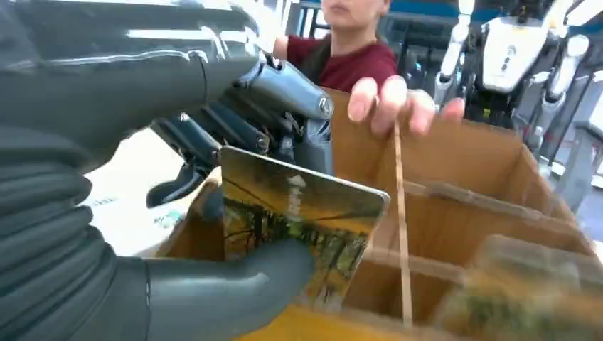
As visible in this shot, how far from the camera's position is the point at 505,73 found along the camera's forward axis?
0.682m

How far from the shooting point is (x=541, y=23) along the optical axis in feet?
2.100

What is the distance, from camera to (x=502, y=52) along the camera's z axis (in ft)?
2.206

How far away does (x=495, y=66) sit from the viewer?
0.684 meters

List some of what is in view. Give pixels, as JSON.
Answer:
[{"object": "card", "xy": [299, 221]}]
